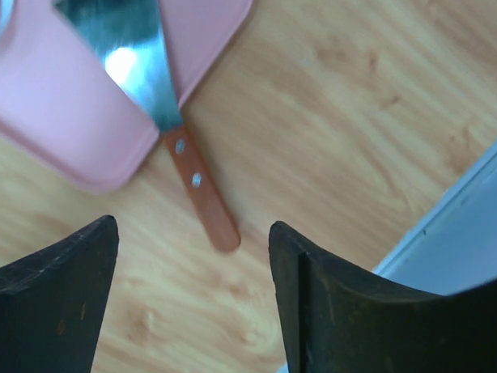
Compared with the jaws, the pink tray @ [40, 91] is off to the left.
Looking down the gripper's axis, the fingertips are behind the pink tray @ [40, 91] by 15.3 centimetres.
